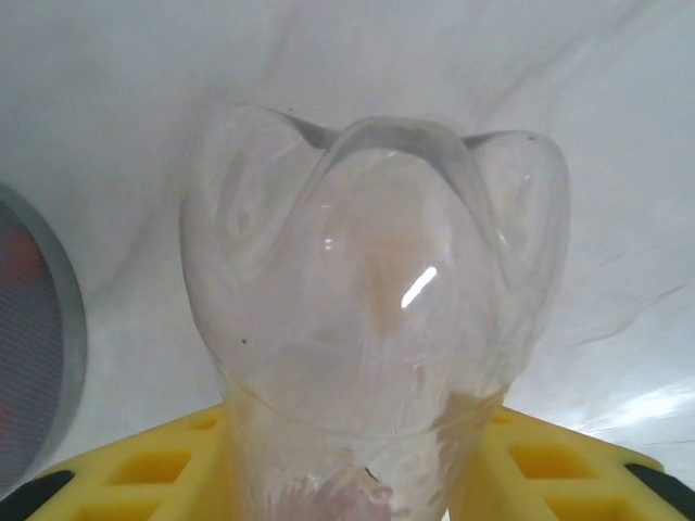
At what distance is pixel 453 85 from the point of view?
0.210 m

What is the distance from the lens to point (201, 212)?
22.6 cm

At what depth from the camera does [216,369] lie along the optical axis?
0.239 meters

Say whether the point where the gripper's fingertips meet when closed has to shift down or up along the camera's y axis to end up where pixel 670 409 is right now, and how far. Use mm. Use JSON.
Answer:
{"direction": "down", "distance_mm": 34}

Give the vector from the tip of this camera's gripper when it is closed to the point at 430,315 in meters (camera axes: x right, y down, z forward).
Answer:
(0.042, -0.010, 0.110)

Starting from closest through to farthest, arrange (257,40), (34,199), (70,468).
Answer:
(70,468) < (257,40) < (34,199)

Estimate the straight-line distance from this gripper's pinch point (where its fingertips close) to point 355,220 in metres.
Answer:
0.129

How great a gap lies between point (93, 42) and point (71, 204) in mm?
93

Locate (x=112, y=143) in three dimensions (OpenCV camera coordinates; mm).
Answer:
(-130, -67, 240)

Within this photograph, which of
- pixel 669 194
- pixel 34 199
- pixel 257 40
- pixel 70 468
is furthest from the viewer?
pixel 34 199

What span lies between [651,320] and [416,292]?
11.1 centimetres

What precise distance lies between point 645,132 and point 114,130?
274 millimetres

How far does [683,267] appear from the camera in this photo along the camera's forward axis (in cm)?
19.6

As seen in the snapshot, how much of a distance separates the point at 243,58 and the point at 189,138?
5.2 centimetres

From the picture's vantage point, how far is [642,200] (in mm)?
198

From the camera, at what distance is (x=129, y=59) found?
0.778 feet

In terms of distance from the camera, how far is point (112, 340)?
24.3 centimetres

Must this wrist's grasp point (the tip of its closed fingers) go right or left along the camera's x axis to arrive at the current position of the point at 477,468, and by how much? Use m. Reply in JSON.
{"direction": "right", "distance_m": 0.022}

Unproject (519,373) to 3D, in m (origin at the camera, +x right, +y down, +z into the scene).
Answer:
(0.087, 0.055, 0.207)

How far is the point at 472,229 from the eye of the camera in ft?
0.667

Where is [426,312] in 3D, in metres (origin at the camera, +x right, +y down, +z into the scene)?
(0.040, 0.024, 0.203)

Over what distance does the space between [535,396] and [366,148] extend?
148 millimetres

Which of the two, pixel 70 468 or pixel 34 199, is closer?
pixel 70 468

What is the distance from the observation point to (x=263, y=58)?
225 millimetres

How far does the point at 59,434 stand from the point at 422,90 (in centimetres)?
27.6
